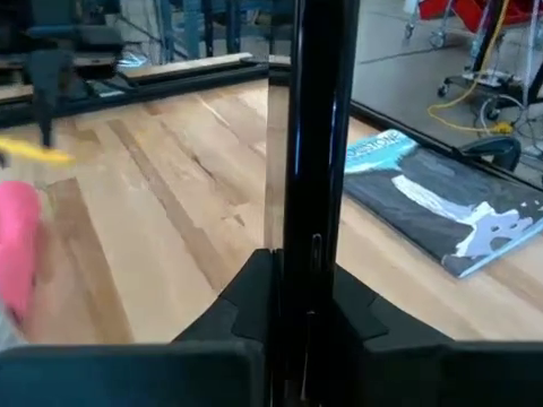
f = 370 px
So how much further back is the point at (489, 66) than the point at (55, 148), then? Measure in centimeters.
296.9
Find the real distance, not the image one, between the point at (144, 84) and the point at (164, 45). Measure in centimeters.
286.2
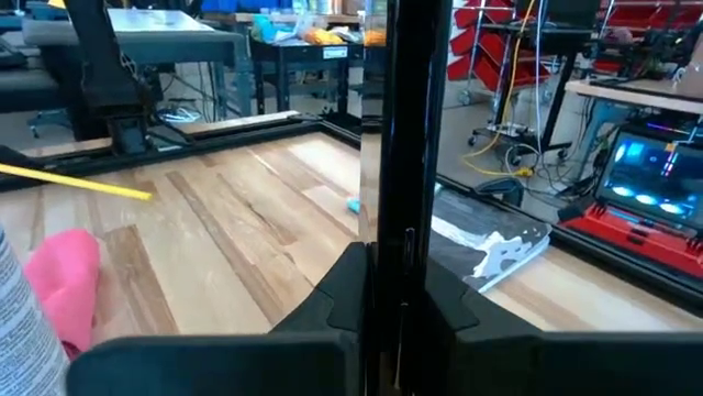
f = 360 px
So how much further back is the point at (186, 188) than the point at (18, 317), then? Measure in centimeters.
37.5
Find the real distance, not the image one, between the point at (18, 317) and the point at (701, 201). Measure in centimeters.
211.7
